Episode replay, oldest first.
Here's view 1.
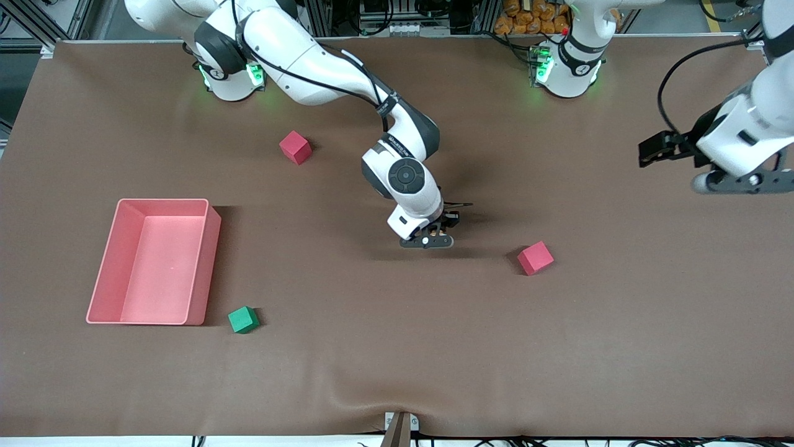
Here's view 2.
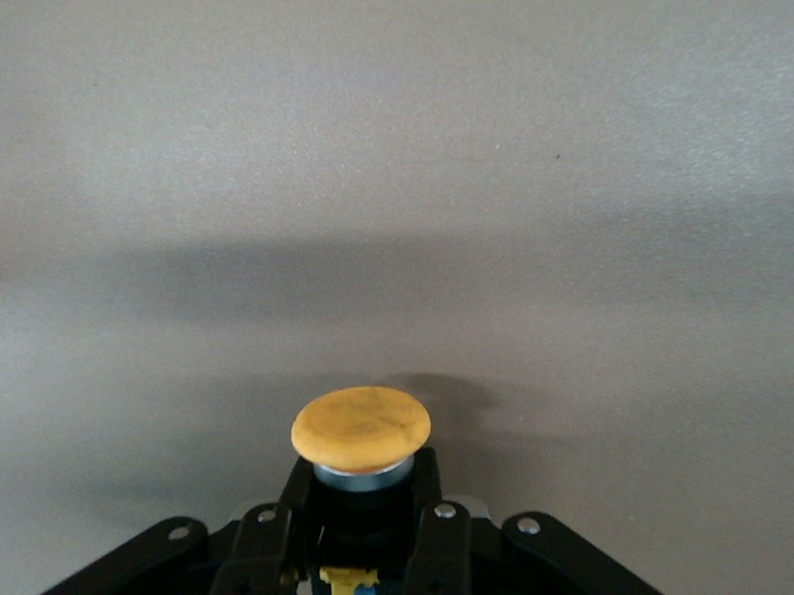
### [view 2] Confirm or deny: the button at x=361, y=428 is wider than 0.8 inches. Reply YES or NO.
YES

